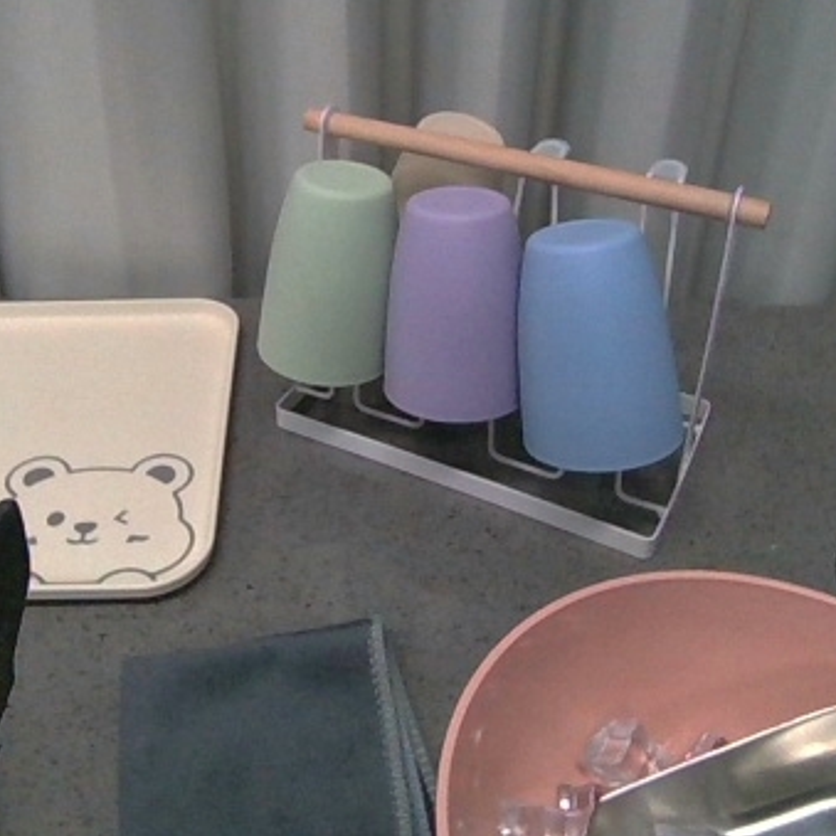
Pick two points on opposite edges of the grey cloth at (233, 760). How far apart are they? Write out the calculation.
Physical size ≈ 12.2 cm
Edge pixels: (122, 766), (423, 750)
Size in pixels = √((423 − 122)² + (766 − 750)²) = 301 px
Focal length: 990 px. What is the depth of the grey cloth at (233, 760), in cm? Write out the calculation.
Distance from the camera = focal length × physical size ÷ size in pixels = 990 × 12.2 ÷ 301 = 40.1 cm
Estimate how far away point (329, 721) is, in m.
0.411
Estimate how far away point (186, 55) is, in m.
0.658
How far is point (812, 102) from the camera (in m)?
0.676
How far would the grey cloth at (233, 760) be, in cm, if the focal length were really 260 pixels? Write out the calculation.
Distance from the camera = focal length × physical size ÷ size in pixels = 260 × 12.2 ÷ 301 = 10.5 cm
